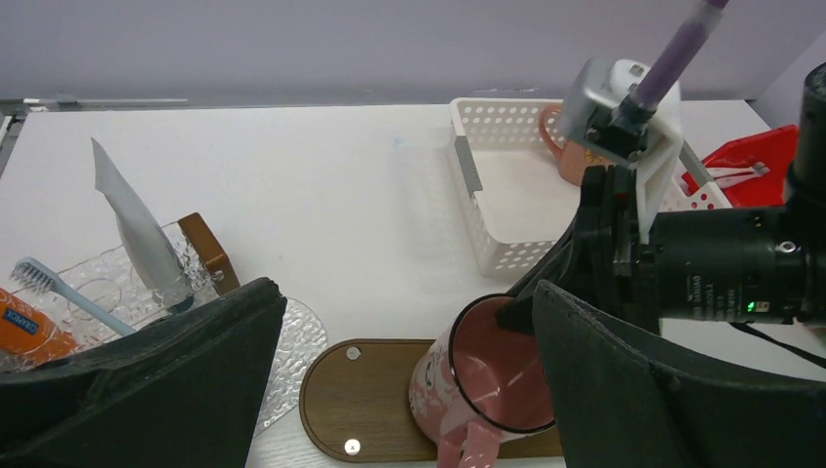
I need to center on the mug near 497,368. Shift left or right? right
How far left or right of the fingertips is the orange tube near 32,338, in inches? left: 10.6 inches
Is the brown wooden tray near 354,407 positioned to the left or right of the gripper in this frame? left
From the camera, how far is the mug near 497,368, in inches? around 12.3 inches
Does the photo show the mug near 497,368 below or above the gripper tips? below
